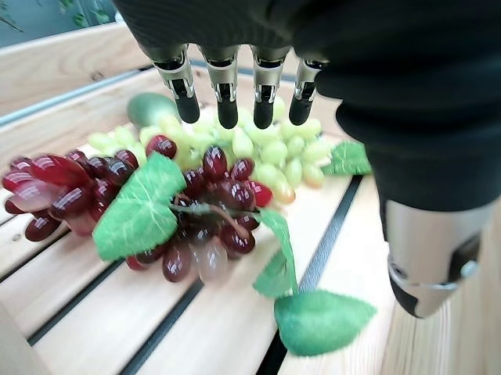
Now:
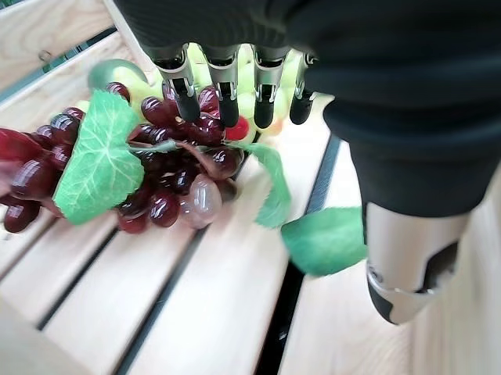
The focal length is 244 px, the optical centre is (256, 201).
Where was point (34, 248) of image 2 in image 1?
[40, 256]
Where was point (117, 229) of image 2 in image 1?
[120, 258]
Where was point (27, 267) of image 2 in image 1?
[30, 275]
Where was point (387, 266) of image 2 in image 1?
on the gripper
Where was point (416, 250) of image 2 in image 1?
on the gripper
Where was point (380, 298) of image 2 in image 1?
on the gripper
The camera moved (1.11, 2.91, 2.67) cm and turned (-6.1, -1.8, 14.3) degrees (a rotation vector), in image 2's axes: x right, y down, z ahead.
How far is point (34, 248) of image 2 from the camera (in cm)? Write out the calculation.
Match in image 1: (40, 256)
Lens distortion: small
Corrected for the turn = (40, 256) rotated by (6.1, 1.8, -14.3) degrees = (75, 276)
Shift in x = 75 - 34 = 41 px
Pixels from centre = 75 - 256 = -181 px
Depth = (focal length * move right - pixels from centre * move ahead) / shift = (244 * 1.11 - (-181) * 2.67) / 41 = (270.84 - (-483.27)) / 41 = 754.11 / 41 = 18.4 cm
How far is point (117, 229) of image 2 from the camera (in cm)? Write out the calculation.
Match in image 1: (120, 258)
Lens distortion: small
Corrected for the turn = (120, 258) rotated by (6.1, 1.8, -14.3) degrees = (147, 260)
Shift in y = 260 - 229 = 31 px
Pixels from centre = 260 - 201 = 59 px
Depth = (focal length * move down - pixels from centre * move ahead) / shift = (244 * 2.91 - 59 * 2.67) / 31 = (710.04 - 157.53) / 31 = 552.51 / 31 = 17.8 cm
